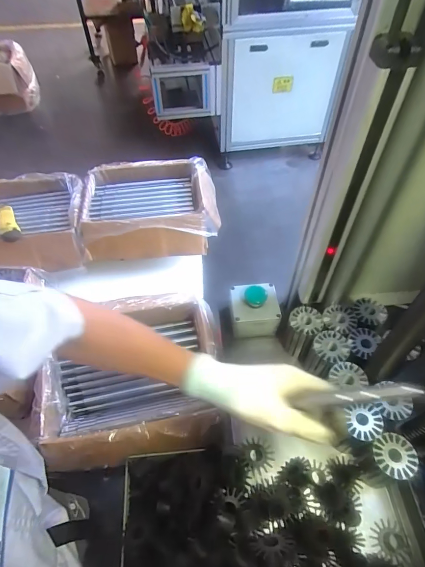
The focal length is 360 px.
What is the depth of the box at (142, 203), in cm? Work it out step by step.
Edge pixels: (80, 216), (220, 216)
Real size ≈ 35.6 cm
Size in pixels = 220 − 80 = 140 px
Depth = focal length × real size / size in pixels = 360 × 35.6 / 140 = 91.5 cm
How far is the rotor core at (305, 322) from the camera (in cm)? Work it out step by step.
Edge pixels: (288, 321), (323, 321)
Real size ≈ 5.6 cm
Size in pixels = 323 − 288 = 35 px
Depth = focal length × real size / size in pixels = 360 × 5.6 / 35 = 57.6 cm
